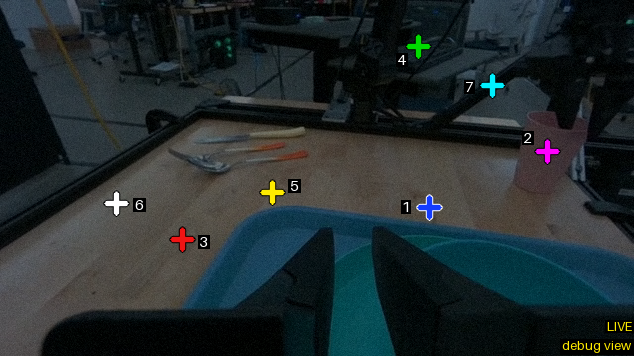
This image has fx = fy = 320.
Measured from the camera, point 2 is 17.1 inches away.
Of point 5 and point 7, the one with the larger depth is point 7.
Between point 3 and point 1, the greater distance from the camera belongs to point 1.
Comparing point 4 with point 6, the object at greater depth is point 4.
